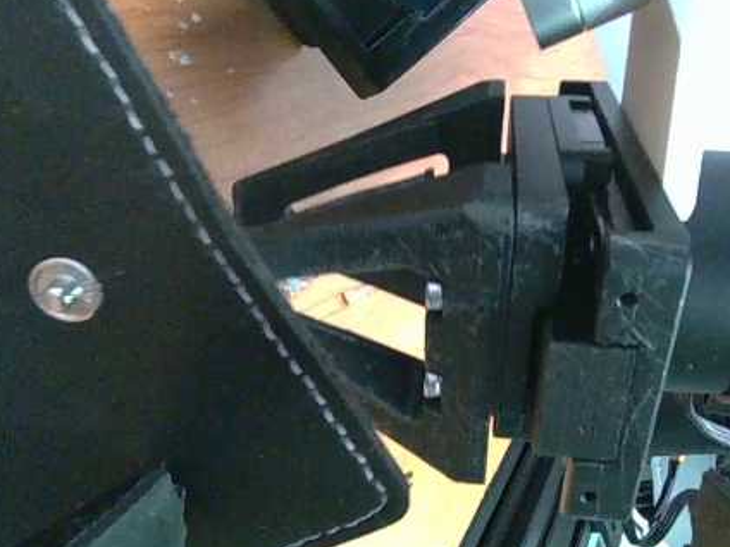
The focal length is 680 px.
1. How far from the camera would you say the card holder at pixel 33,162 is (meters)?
~0.08 m
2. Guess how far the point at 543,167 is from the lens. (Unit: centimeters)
~12 cm
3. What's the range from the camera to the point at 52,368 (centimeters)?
~9 cm
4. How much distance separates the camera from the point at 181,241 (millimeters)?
~87 mm
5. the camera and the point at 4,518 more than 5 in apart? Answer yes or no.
no
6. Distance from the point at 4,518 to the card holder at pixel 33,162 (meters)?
~0.05 m
